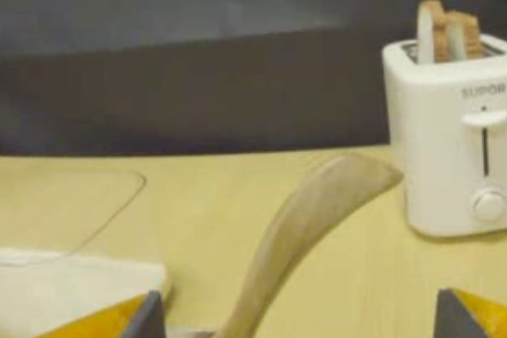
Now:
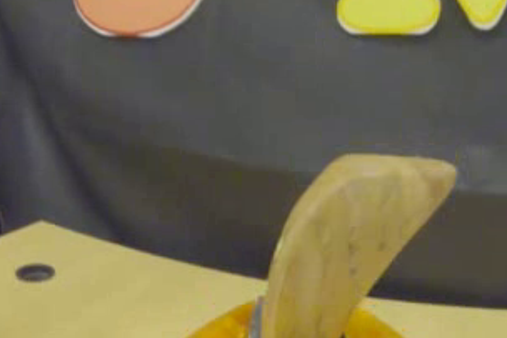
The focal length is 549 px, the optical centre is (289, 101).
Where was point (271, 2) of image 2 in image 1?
out of view
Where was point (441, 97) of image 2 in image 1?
out of view
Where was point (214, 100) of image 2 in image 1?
[43, 13]
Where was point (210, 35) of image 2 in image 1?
out of view
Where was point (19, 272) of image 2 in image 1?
out of view
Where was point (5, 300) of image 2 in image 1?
out of view
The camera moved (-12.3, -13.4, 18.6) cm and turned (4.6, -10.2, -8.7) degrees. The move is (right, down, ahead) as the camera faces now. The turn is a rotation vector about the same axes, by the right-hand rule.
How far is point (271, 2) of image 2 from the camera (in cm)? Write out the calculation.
Same point in image 1: out of view, so can't triangulate
Estimated depth: about 62.5 cm
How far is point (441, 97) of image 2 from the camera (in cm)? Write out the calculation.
Same point in image 1: out of view, so can't triangulate
Estimated depth: about 54.3 cm
